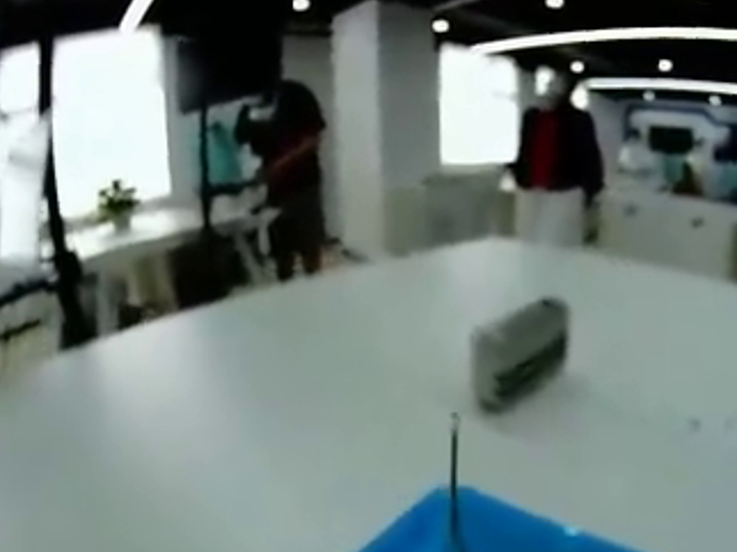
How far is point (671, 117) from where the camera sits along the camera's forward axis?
451.8 cm

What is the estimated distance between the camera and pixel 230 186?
5.929ft

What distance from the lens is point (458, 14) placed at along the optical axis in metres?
4.452

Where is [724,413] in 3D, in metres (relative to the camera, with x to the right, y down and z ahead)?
(0.308, 0.111, 0.326)

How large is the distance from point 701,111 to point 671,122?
0.393 meters

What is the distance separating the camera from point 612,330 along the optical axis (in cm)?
53.0

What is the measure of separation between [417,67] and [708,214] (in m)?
2.930

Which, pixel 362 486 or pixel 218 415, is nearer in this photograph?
pixel 362 486

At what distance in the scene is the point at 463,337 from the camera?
1.777 feet

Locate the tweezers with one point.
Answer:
(454,472)

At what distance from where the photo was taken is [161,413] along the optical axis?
419 millimetres

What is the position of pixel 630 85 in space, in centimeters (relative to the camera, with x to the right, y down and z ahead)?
(305.3, -247.6, 501.1)

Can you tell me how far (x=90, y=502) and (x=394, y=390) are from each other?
0.281 metres

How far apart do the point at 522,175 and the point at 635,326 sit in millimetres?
2170

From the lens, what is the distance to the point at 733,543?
19.0 centimetres

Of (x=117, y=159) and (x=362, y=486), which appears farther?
(x=117, y=159)

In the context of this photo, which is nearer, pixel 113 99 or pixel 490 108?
pixel 113 99

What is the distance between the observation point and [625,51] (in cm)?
480.9
